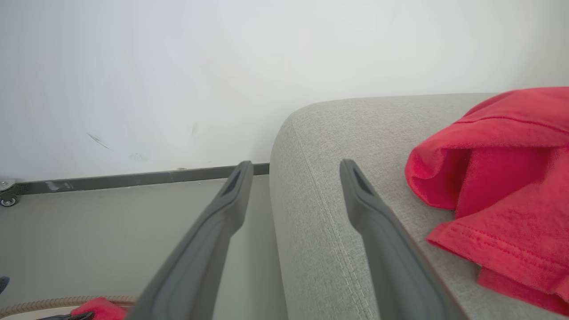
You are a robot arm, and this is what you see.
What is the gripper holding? Nothing, it's open and empty.
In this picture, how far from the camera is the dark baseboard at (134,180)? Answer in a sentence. The depth is 30.0 inches.
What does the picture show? Two gray gripper fingers point toward a light gray upholstered surface with red fabric on it, in front of a white wall.
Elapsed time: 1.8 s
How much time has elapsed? 1.8 s
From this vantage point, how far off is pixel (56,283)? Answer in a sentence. Its depth is about 20.3 inches.
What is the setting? It is an indoor space with a gray floor, a white wall and a gray upholstered piece of furniture.
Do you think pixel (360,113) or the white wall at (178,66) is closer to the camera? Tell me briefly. Pixel (360,113), it seems.
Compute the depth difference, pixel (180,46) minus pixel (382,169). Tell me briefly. Around 10.2 inches, I think.
